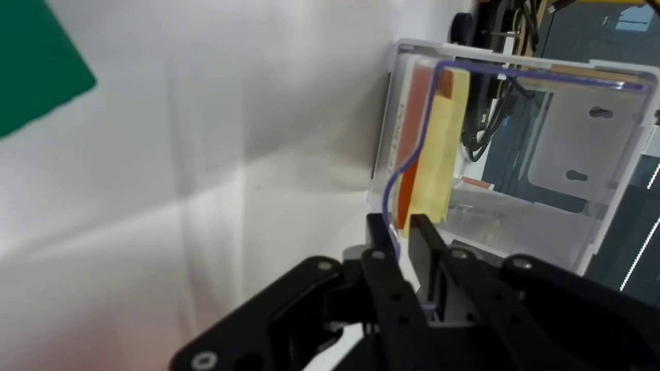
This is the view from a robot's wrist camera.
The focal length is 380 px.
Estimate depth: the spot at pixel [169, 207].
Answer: around 0.139 m
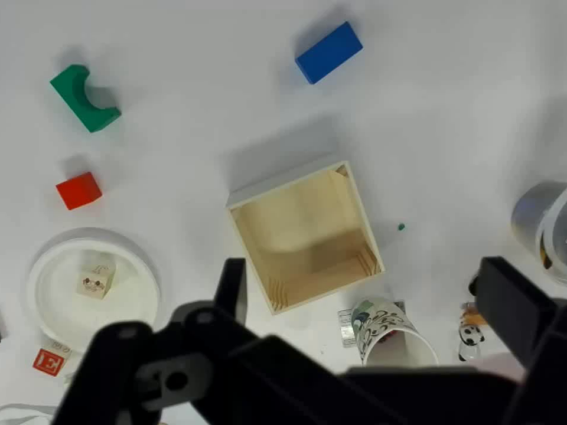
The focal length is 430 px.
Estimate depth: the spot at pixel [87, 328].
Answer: around 0.537 m
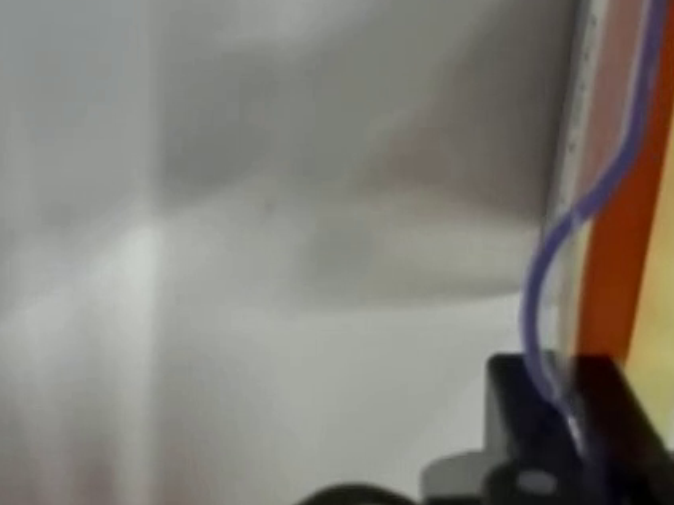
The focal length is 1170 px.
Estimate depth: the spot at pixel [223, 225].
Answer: around 0.183 m
